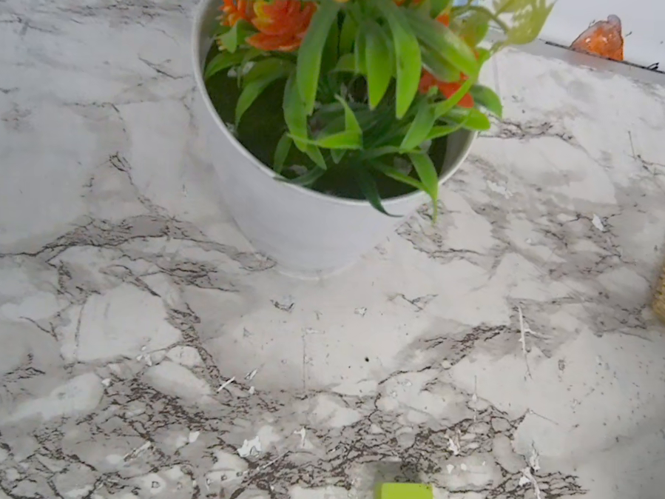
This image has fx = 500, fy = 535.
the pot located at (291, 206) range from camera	21 cm
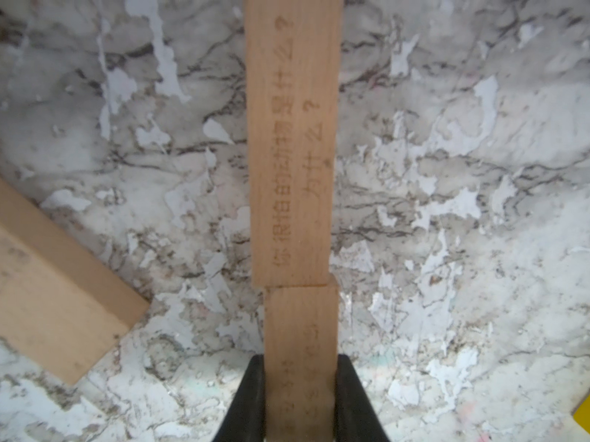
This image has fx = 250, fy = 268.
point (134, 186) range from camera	8 cm
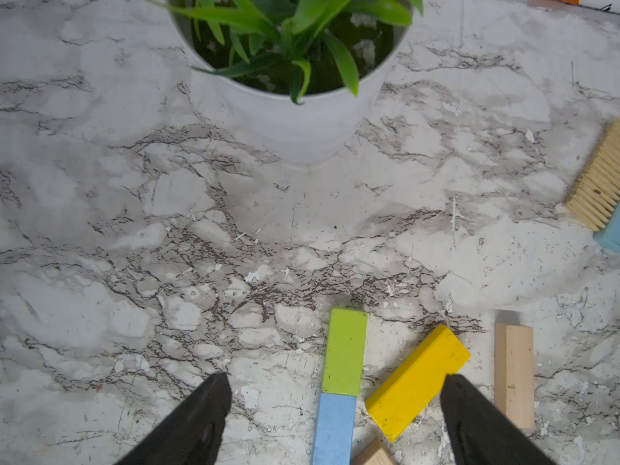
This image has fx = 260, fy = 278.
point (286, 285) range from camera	23 cm
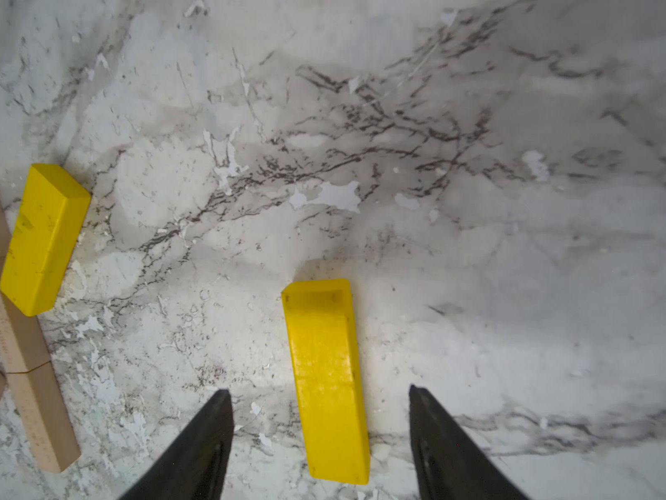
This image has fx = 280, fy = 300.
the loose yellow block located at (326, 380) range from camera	13 cm
